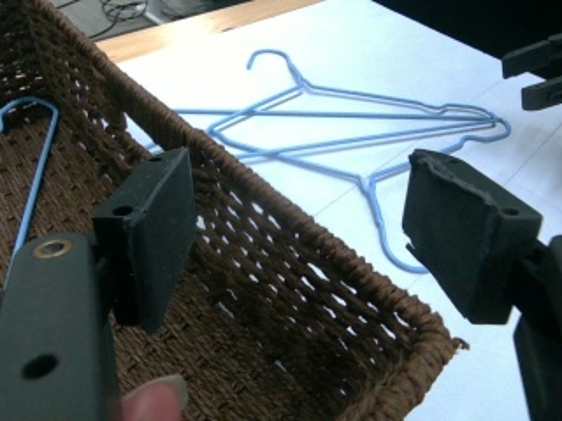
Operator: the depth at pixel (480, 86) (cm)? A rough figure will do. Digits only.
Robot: 49
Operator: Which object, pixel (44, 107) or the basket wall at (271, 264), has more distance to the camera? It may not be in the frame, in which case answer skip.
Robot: pixel (44, 107)
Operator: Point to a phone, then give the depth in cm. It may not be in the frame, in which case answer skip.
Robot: skip
